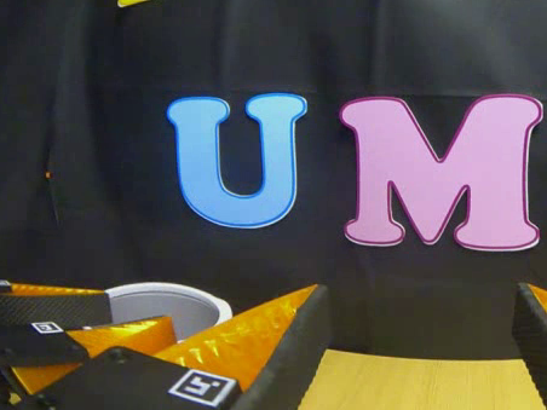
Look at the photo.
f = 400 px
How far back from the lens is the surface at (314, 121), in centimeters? 47.3 cm
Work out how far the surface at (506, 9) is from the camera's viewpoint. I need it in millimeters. 317 mm
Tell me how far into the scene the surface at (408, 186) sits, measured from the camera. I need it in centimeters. 43.5 cm
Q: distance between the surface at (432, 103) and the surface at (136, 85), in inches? 20.0 in
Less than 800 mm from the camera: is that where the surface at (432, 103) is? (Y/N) Y
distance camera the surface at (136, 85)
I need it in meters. 0.634 m
